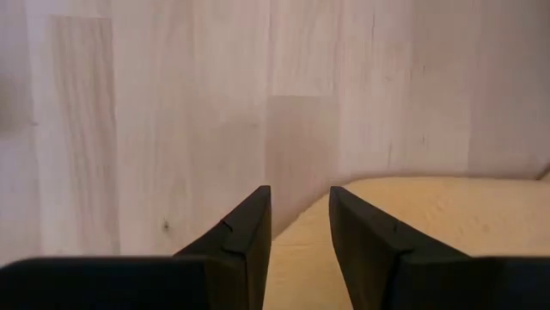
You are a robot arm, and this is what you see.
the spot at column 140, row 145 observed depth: 174 millimetres
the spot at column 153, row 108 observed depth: 172 millimetres
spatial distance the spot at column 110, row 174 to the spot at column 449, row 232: 217 millimetres
